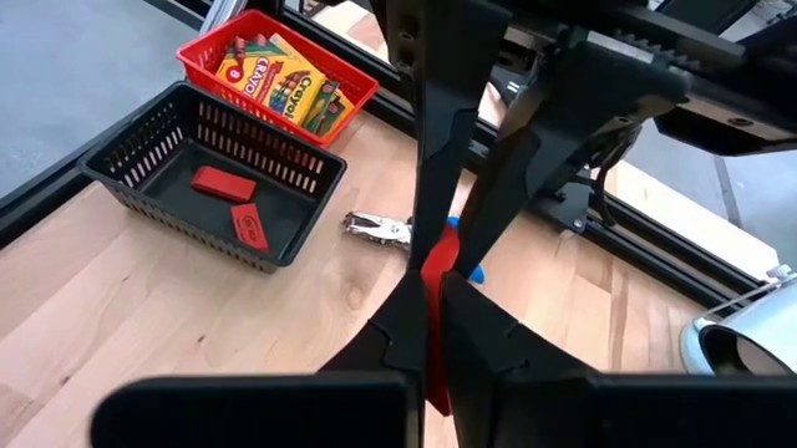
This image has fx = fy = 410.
**Starting at the gripper's fingertips, how far do you go along each camera axis (x forward, y left, z up) to get to the small red eraser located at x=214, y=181? Answer in mm as x, y, z.**
(238, 166, 54)

